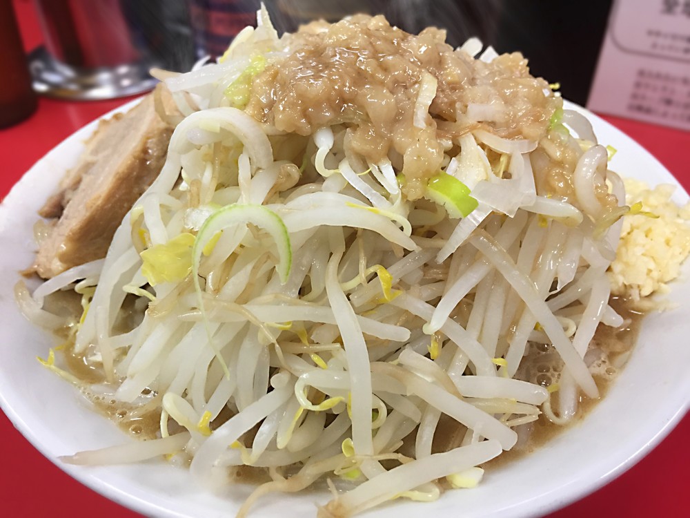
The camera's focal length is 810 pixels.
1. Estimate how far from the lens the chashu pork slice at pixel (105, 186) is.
About 9.9 inches from the camera.
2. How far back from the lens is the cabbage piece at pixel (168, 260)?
About 8.4 inches from the camera.
